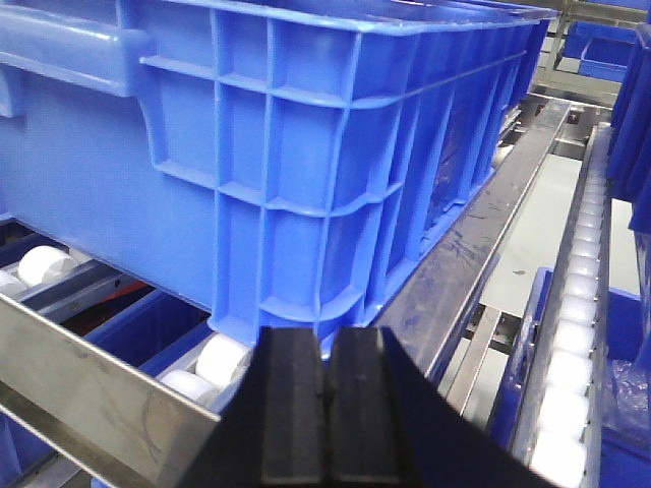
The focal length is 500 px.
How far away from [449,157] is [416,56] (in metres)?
0.158

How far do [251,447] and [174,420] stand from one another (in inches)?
6.11

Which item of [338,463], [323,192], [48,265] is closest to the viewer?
[338,463]

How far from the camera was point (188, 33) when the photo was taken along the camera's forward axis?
211 mm

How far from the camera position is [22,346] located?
249 millimetres

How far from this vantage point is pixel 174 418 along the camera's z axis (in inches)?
8.26

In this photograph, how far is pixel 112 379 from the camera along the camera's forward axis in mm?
223

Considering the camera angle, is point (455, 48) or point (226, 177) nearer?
point (226, 177)

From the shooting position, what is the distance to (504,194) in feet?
1.564

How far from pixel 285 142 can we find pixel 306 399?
141 millimetres

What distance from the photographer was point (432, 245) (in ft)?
1.195

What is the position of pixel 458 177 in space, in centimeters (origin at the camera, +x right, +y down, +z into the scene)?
(11.4, -4.4, 43.4)

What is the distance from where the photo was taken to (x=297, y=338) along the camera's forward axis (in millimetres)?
104

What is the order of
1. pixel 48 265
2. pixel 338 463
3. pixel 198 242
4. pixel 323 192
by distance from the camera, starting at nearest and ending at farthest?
pixel 338 463
pixel 323 192
pixel 198 242
pixel 48 265

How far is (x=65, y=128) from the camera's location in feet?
0.905

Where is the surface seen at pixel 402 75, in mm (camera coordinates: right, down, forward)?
(33, -66, 218)

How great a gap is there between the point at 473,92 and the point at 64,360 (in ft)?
0.998

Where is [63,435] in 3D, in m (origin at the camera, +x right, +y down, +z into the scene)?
(-0.132, 0.105, 0.256)

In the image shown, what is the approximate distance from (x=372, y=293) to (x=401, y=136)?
0.091 metres

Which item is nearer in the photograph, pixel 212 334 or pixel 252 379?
pixel 252 379

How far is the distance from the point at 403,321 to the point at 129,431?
0.486 feet

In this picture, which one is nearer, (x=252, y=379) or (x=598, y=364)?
(x=252, y=379)

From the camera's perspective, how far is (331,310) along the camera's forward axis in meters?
0.246
